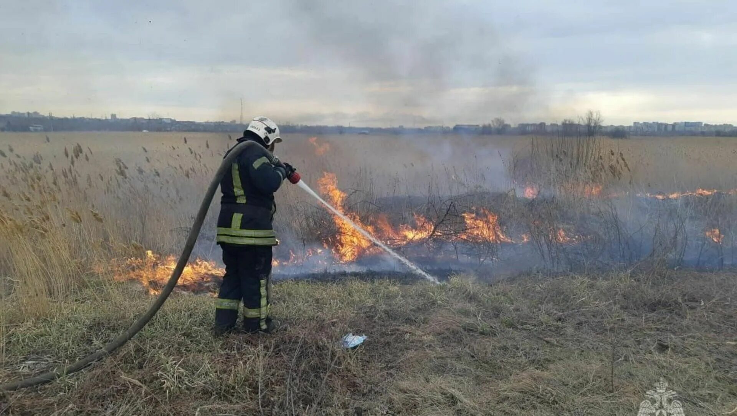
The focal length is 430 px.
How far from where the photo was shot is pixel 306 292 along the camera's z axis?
540cm

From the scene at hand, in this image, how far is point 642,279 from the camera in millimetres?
5578

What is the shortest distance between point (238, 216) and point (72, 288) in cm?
266

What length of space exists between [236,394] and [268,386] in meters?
0.24

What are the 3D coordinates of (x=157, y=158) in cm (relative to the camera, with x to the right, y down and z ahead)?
(-492, -116, 1005)

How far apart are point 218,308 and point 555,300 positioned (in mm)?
3765

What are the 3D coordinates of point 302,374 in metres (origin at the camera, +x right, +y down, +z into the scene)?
(-0.53, 1.34, 3.47)

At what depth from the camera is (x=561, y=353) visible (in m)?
3.90

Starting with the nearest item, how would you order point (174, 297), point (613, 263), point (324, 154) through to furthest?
point (174, 297) → point (613, 263) → point (324, 154)

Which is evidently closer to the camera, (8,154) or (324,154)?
(8,154)

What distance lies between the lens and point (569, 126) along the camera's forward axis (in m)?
11.6

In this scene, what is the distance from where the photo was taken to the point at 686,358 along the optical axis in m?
3.77

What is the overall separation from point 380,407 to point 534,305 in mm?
2608

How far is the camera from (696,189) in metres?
10.1

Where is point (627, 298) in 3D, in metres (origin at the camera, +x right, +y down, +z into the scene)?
(3.05, 1.07, 5.07)

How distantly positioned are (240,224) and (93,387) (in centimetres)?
164

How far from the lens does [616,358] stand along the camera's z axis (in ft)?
12.4

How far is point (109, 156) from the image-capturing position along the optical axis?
1065 centimetres

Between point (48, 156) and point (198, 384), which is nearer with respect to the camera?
point (198, 384)

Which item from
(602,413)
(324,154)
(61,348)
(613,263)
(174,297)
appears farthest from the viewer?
(324,154)

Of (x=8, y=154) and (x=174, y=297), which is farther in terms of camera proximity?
(x=8, y=154)

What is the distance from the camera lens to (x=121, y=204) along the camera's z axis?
24.3 feet

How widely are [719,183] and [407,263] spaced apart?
27.5 ft
